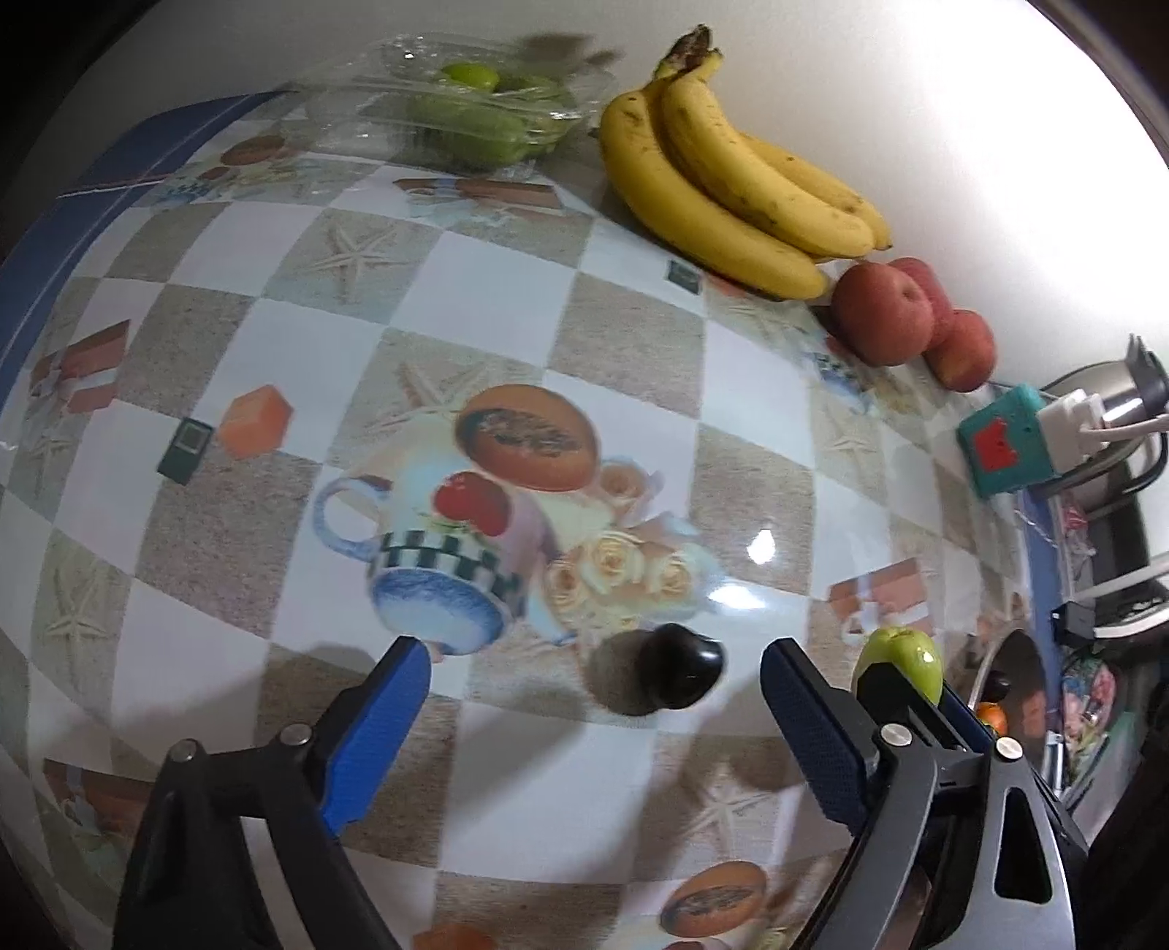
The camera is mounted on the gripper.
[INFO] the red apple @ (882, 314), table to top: 5.2 centimetres
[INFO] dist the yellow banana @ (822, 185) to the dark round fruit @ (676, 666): 30.2 centimetres
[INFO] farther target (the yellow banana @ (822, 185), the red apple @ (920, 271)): the red apple
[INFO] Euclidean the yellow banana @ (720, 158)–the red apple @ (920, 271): 20.9 centimetres
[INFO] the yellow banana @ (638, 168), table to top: 4.5 centimetres
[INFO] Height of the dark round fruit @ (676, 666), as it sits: 2.1 centimetres
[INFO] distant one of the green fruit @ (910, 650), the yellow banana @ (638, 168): the yellow banana
